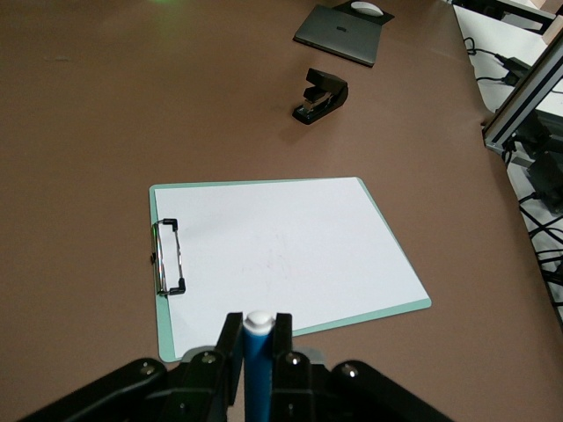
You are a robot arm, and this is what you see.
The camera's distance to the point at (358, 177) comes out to 539 millimeters.
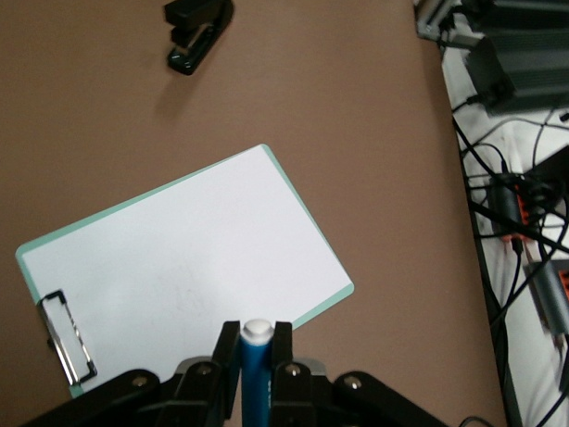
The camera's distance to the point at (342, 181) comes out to 479 millimeters.
